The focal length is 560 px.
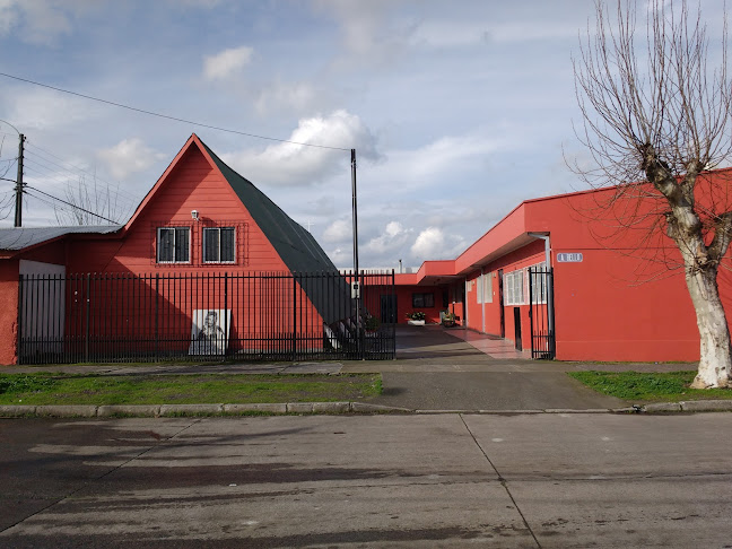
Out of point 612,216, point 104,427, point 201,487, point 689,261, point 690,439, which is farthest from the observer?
point 612,216

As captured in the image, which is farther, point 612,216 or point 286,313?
point 286,313

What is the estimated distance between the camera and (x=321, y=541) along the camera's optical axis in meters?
4.16

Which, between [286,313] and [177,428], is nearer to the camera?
[177,428]

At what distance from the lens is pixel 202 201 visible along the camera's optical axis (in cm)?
1769

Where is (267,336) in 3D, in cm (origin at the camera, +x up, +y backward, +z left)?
(-184, -1673, 296)

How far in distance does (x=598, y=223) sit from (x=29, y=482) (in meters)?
13.0

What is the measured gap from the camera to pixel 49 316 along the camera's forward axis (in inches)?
634

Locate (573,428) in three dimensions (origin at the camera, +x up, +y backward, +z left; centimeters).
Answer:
(-224, -814, -302)

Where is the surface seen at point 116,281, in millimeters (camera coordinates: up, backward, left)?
(-214, -16328, 7271)

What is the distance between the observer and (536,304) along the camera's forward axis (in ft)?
52.1

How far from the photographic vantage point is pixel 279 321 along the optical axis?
1686cm

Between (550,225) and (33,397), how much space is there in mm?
12001

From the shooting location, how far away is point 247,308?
55.0ft

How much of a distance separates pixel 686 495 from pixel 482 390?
5.74 metres

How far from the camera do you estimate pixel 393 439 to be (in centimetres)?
750

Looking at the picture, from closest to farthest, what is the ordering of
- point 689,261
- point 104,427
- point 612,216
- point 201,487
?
point 201,487
point 104,427
point 689,261
point 612,216

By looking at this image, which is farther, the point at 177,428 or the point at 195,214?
the point at 195,214

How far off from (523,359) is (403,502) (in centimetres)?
991

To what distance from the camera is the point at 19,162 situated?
2697 centimetres

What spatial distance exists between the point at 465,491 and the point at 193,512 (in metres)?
2.47

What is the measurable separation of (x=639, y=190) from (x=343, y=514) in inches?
403

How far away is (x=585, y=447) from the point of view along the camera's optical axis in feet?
22.8
